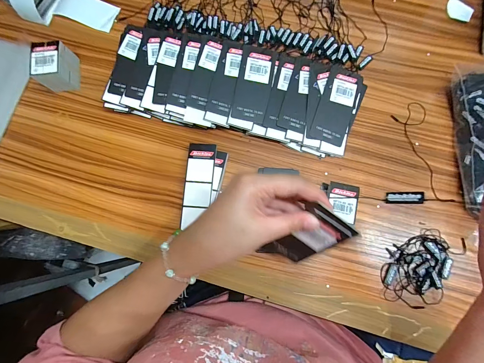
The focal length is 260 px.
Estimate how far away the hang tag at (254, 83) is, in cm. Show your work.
Opposite edges: (262, 48), (245, 129)
Real span ≈ 11.8 cm
Apparent span = √((262 - 245)² + (129 - 48)²) = 83 px
Depth = focal length · real span / apparent span = 260 · 11.8 / 83 = 37.0 cm
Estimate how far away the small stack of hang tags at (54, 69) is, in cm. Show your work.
Opposite edges: (55, 40), (55, 91)
Real span ≈ 7.4 cm
Apparent span = 91 - 40 = 51 px
Depth = focal length · real span / apparent span = 260 · 7.4 / 51 = 37.7 cm
